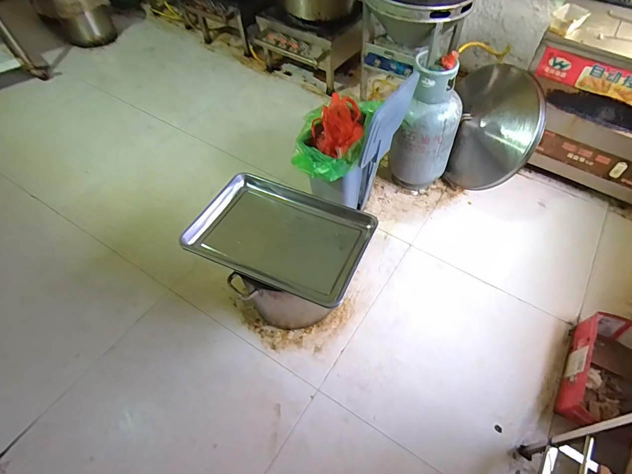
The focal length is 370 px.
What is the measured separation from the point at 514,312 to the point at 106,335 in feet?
5.628

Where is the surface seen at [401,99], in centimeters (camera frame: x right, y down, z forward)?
(32.1, -51.0, 133.4)

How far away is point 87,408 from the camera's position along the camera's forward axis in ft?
4.685

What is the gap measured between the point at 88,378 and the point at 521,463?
160.1cm

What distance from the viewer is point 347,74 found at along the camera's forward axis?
2661 millimetres

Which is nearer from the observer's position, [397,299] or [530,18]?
[397,299]

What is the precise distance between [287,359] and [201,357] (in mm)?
349

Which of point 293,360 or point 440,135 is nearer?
point 293,360

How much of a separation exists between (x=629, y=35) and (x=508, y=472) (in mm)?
1819

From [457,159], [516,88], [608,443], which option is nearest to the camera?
[608,443]

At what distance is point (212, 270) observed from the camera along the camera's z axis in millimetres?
1717

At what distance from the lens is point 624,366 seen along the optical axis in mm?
1325

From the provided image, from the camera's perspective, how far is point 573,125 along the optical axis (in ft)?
5.579

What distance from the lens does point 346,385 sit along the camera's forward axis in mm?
1397

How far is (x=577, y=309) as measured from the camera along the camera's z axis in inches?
60.04

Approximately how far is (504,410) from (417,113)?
1.267 meters

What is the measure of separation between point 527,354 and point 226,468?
47.53 inches

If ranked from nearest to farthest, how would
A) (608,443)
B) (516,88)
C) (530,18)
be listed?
(608,443), (516,88), (530,18)

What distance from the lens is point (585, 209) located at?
182.4 cm

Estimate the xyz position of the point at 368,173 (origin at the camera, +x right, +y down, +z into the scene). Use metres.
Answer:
(0.243, -0.290, 1.655)

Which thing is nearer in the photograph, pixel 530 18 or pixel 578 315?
pixel 578 315

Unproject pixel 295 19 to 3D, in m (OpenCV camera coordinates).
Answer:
(-0.121, -1.342, 2.291)

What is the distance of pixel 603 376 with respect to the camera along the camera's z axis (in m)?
1.333
